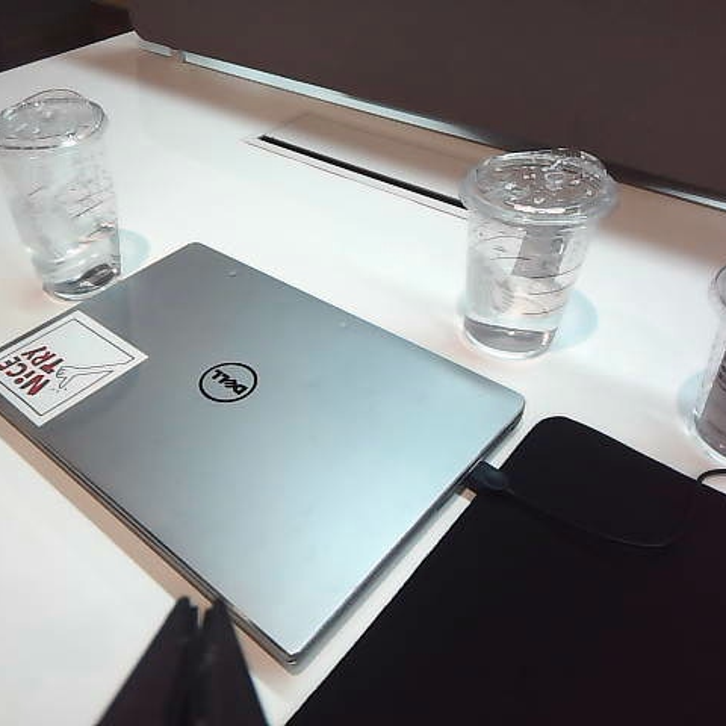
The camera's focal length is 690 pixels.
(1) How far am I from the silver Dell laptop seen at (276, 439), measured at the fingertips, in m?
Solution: Approximately 0.332 m
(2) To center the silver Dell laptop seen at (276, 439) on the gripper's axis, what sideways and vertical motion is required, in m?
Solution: Right: 0.008 m, down: 0.184 m
